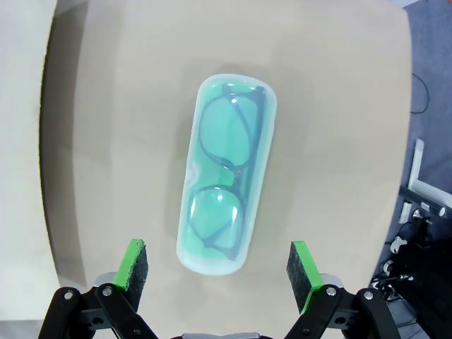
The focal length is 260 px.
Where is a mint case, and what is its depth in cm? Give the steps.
Location: (226, 170)
Endpoints: (185, 169), (263, 181)
Apparent span = sqrt((263 - 185)^2 + (181 - 169)^2) = 79 px
Actual span: about 7.1 cm
Depth = focal length * actual span / apparent span = 260 * 7.1 / 79 = 23.4 cm
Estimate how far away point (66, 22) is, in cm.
18.9
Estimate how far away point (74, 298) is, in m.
0.076
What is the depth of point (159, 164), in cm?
23.0
